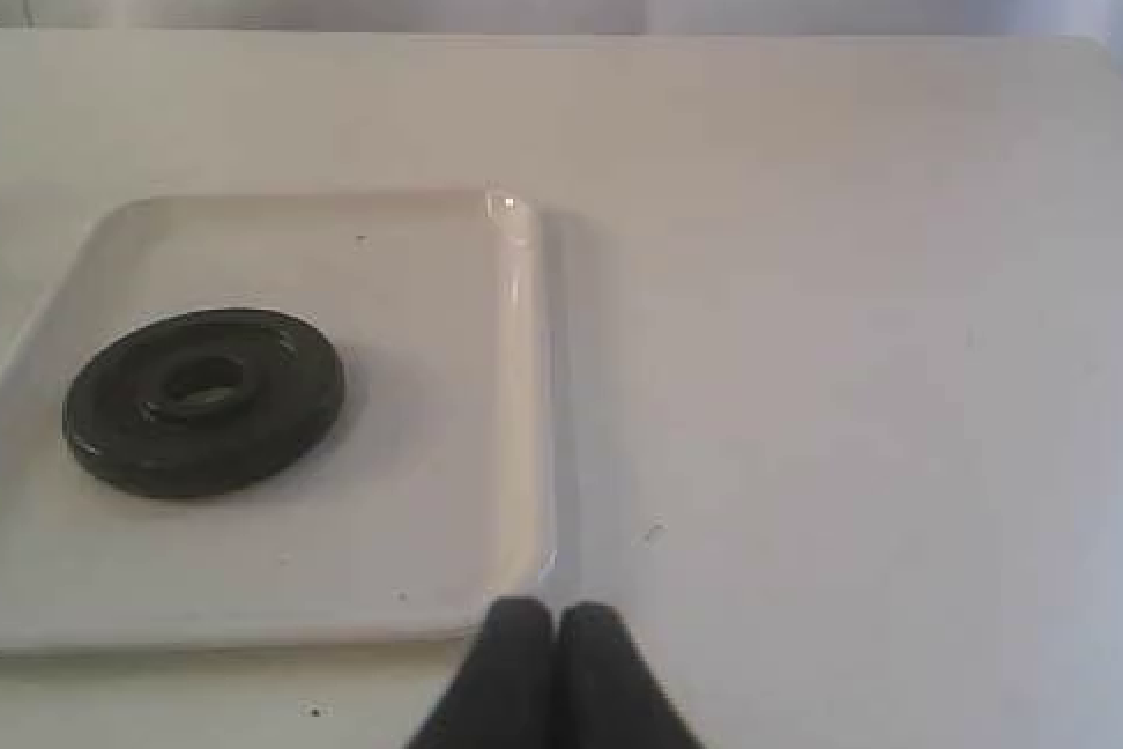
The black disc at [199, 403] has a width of 0.093 m.
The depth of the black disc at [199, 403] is 0.392 m.
